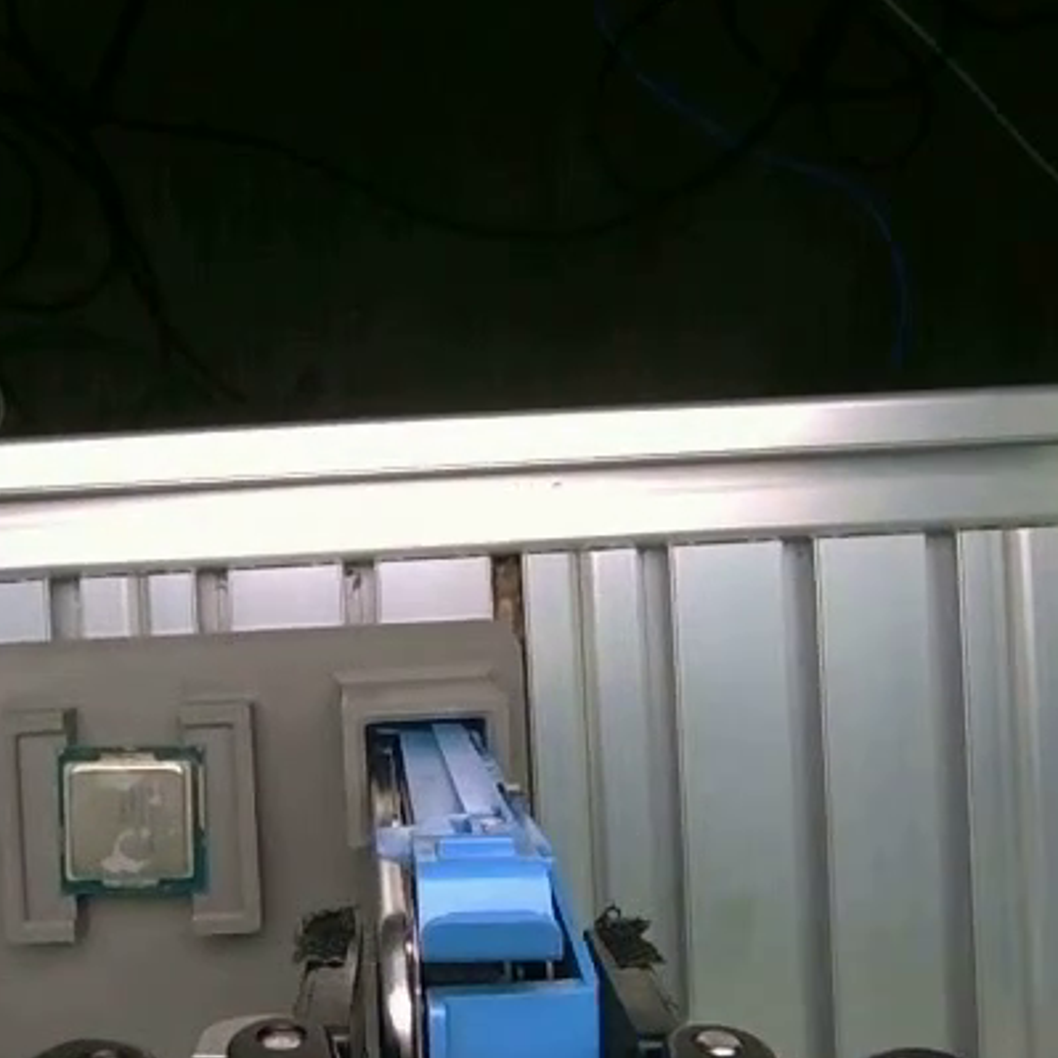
**Question:** How wide must the gripper open to fit around the processor chip? Write numbers in words.
**Answer:** Thirty-five millimetres

**Question:** How far from the camera would you say the grey holder tray is? Write numbers in words.
**Answer:** Two hundred seventy-two millimetres

**Question:** Okay, the processor chip versus the disk: which one's closer to the camera?
**Answer:** The disk

**Question:** Range to the ribbed metal table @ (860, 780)? Write numbers in words.
**Answer:** Two hundred eighty-one millimetres

